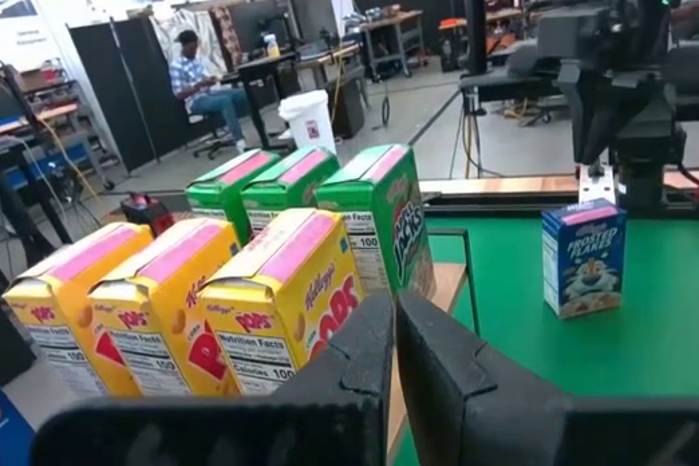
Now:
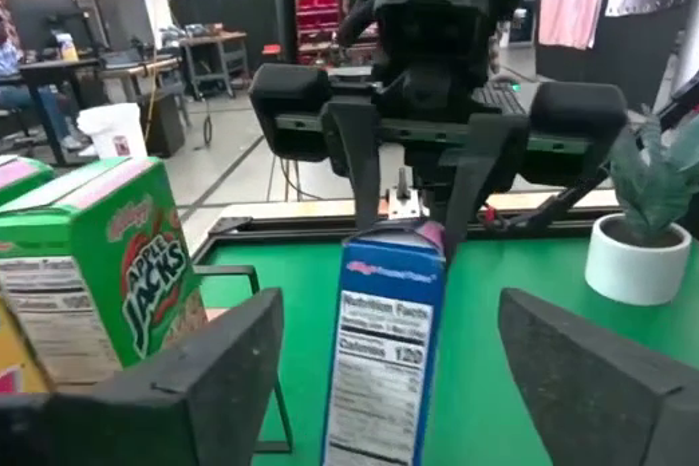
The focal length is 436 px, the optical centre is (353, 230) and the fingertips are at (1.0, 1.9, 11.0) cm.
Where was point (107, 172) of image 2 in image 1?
[382, 156]
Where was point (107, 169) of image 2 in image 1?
[381, 154]
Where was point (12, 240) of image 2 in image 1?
[336, 201]
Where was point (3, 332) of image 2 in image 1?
[348, 252]
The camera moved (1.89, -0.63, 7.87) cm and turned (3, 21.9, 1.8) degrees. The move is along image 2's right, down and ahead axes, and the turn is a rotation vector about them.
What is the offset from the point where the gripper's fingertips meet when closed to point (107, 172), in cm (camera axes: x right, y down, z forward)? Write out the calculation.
In image 1: (382, 156)
Lens distortion: small
With the camera's turn undone = (382, 156) rotated by (-3, -21.9, -1.8) degrees = (209, 178)
Shift in x = 209 − 107 = 102 px
Pixels from centre = 209 − 353 = -144 px
Depth = (focal length × move right − pixels from centre × move ahead) ÷ shift = (436 × 1.89 − (-144) × 7.87) ÷ 102 = (824.04 − (-1133.28)) ÷ 102 = 1957.32 ÷ 102 = 19.2 cm
Right of the camera = (x − centre x) × depth ÷ focal length = (107 − 353) × 19.2 ÷ 436 = -10.8 cm
Down from the camera = (y − centre y) × depth ÷ focal length = (172 − 230) × 19.2 ÷ 436 = -2.6 cm
Offset = (right, down, depth) − fingertips = (-10.8, -2.6, 19.2) − (1.0, 1.9, 11.0) = (-11.8, -4.5, 8.2) cm
Between the fingers? no
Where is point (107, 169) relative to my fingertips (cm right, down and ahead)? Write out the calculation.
In image 1: (381, 154)
Lens distortion: small
With the camera's turn undone = (381, 154) rotated by (-3, -21.9, -1.8) degrees = (208, 176)
Shift in x = 208 − 107 = 101 px
Pixels from centre = 208 − 353 = -145 px
Depth = (focal length × move right − pixels from centre × move ahead) ÷ shift = (436 × 1.89 − (-145) × 7.87) ÷ 101 = (824.04 − (-1141.15)) ÷ 101 = 1965.19 ÷ 101 = 19.5 cm
Right of the camera ≈ -11.2 cm
Down from the camera ≈ -2.8 cm
Offset = (right, down, depth) − fingertips = (-11.2, -2.8, 19.5) − (1.0, 1.9, 11.0) = (-12.2, -4.7, 8.5) cm
Between the fingers? no
